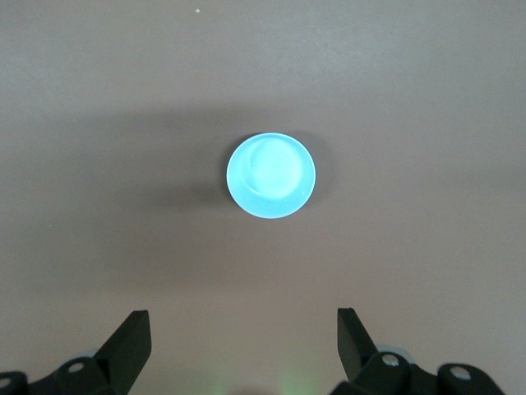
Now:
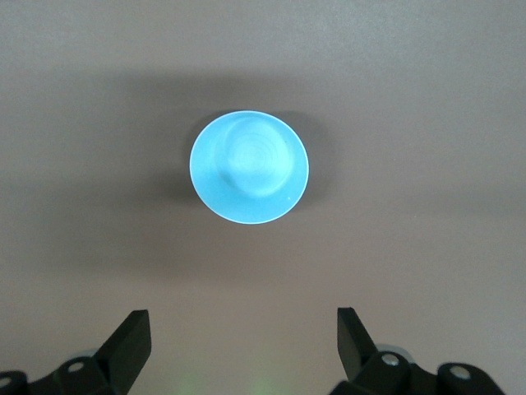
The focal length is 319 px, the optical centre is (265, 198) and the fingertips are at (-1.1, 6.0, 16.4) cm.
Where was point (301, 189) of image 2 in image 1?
[311, 188]
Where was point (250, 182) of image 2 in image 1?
[270, 187]
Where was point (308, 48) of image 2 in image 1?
[305, 80]
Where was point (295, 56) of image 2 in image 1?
[295, 87]
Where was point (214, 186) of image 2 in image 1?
[243, 193]
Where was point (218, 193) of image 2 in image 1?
[246, 198]
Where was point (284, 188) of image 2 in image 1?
[297, 190]
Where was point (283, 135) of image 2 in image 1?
[292, 149]
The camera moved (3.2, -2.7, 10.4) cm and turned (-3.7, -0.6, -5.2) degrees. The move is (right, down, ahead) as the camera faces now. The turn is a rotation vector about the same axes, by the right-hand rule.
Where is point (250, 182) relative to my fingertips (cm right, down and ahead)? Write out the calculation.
Same point in image 1: (270, 187)
Lens distortion: small
Without the rotation = (270, 187) rotated by (3.7, 0.6, 5.2) degrees = (275, 167)
Shift in x = 275 − 250 = 25 px
Pixels from centre = 275 − 265 = 10 px
Depth = (focal length × move right − pixels from centre × move ahead) ÷ shift = (319 × 3.2 − 10 × 10.4) ÷ 25 = (1020.8 − 104) ÷ 25 = 916.8 ÷ 25 = 36.7 cm
Right of the camera = (x − centre x) × depth ÷ focal length = (250 − 265) × 36.7 ÷ 319 = -1.7 cm
Down from the camera = (y − centre y) × depth ÷ focal length = (182 − 198) × 36.7 ÷ 319 = -1.8 cm
Offset = (right, down, depth) − fingertips = (-1.7, -1.8, 36.7) − (-1.1, 6.0, 16.4) = (-0.6, -7.8, 20.3) cm
Between the fingers? no
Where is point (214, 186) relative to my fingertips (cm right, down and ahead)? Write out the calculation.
Same point in image 1: (243, 193)
Lens distortion: small
Without the rotation = (243, 193) rotated by (3.7, 0.6, 5.2) degrees = (248, 171)
Shift in x = 248 − 214 = 34 px
Pixels from centre = 248 − 265 = -17 px
Depth = (focal length × move right − pixels from centre × move ahead) ÷ shift = (319 × 3.2 − (-17) × 10.4) ÷ 34 = (1020.8 − (-176.8)) ÷ 34 = 1197.6 ÷ 34 = 35.2 cm
Right of the camera = (x − centre x) × depth ÷ focal length = (214 − 265) × 35.2 ÷ 319 = -5.6 cm
Down from the camera = (y − centre y) × depth ÷ focal length = (186 − 198) × 35.2 ÷ 319 = -1.3 cm
Offset = (right, down, depth) − fingertips = (-5.6, -1.3, 35.2) − (-1.1, 6.0, 16.4) = (-4.5, -7.3, 18.8) cm
Between the fingers? no
